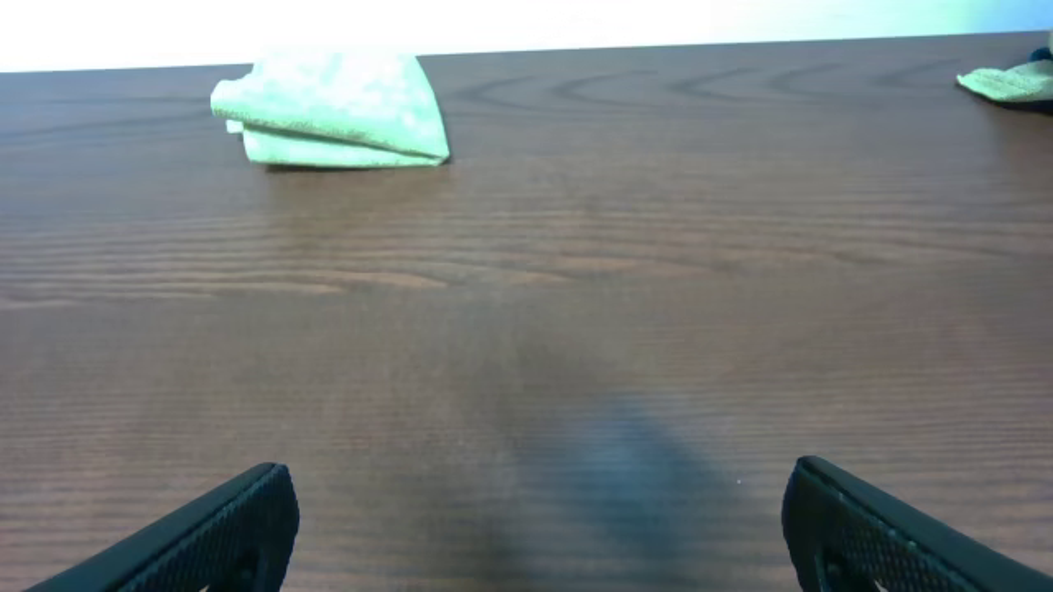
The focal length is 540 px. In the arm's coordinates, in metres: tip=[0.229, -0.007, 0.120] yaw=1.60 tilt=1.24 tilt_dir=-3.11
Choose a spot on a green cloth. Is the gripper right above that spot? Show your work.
Green cloth: pixel (326, 107)
Spot straight below the gripper: below the picture
Gap right in the picture ≈ -0.145 m
Gap up in the picture ≈ 0.317 m
Picture right, in the arm's axes = (cos(yaw), sin(yaw)) = (cos(1.60), sin(1.60)) = (-0.029, 1.000)
Picture up, in the arm's axes = (-sin(yaw), cos(yaw)) = (-1.000, -0.029)
Move = gap right · picture right + gap up · picture up = -0.145 · (-0.029, 1.000) + 0.317 · (-1.000, -0.029) = (-0.313, -0.154) m
Target = tip + move = (0.229, -0.007) + (-0.313, -0.154) = (-0.084, -0.161) m
Distance to move = √((-0.313)² + (-0.154)²) = 0.349 m
Lined up (within 0.02 m)? 0.349 ≥ 0.02, so no
